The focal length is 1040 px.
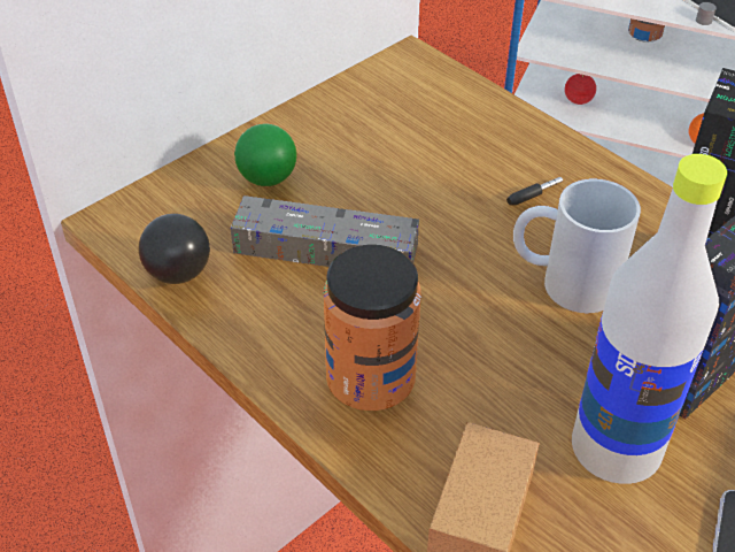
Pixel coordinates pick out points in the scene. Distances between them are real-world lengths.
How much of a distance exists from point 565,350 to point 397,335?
0.197m

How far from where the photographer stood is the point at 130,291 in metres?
1.007

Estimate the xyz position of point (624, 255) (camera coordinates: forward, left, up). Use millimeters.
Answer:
(939, -231, 18)

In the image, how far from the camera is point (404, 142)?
45.49 inches

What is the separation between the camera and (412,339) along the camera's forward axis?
2.800 feet

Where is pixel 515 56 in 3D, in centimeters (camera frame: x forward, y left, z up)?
(195.3, -27.6, 41.0)

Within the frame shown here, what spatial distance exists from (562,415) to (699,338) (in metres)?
0.194

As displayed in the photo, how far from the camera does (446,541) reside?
774 mm

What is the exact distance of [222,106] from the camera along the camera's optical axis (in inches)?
44.77

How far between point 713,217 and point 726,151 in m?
0.073

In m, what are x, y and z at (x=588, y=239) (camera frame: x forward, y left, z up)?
(0.915, -0.194, 0.032)

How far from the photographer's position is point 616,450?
0.820m

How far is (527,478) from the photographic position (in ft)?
2.620

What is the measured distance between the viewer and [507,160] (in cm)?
113.5

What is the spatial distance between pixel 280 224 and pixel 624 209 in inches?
12.74

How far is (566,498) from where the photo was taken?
33.05 inches

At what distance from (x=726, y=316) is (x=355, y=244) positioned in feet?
1.144

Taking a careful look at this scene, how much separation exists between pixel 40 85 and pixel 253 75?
0.855 ft
